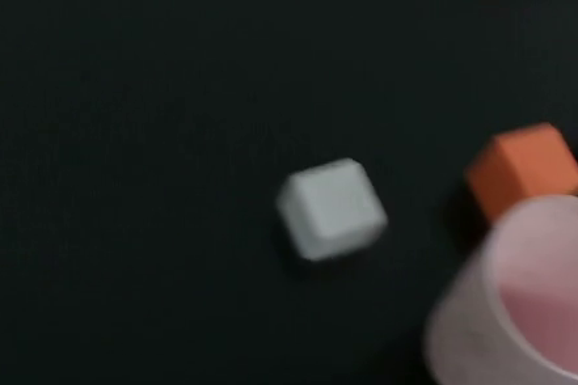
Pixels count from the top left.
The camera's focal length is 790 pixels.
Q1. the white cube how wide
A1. 1.9 inches

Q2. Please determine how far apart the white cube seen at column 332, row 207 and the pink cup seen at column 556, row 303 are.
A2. 4.3 inches

